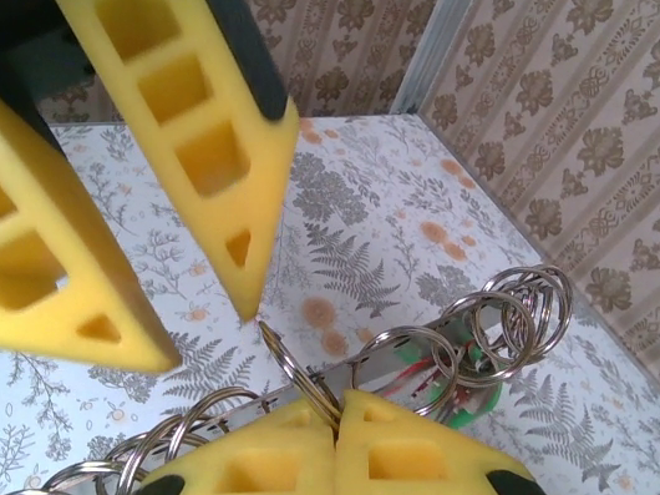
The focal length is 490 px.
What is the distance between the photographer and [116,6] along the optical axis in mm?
72

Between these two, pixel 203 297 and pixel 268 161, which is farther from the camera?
pixel 203 297

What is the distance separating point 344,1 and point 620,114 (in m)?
0.43

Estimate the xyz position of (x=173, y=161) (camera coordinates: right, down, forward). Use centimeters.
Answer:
(-2.5, -1.4, 7.6)

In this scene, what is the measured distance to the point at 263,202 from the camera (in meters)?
0.08

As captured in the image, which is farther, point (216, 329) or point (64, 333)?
point (216, 329)

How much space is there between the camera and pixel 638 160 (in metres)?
0.63

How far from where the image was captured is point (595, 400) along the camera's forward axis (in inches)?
22.62

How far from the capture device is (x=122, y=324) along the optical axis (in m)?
0.08

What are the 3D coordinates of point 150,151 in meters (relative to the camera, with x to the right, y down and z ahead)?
(-0.028, -0.015, 0.075)

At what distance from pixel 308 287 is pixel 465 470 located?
50.2 centimetres

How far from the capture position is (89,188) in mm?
567

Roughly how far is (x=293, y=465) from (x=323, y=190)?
62.7 centimetres

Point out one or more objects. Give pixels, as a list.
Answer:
- keyring (293, 363)

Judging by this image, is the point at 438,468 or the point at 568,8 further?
the point at 568,8

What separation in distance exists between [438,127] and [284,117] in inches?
35.60

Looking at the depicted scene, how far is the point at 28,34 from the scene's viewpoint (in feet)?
0.33

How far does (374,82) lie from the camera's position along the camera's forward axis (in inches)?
35.78
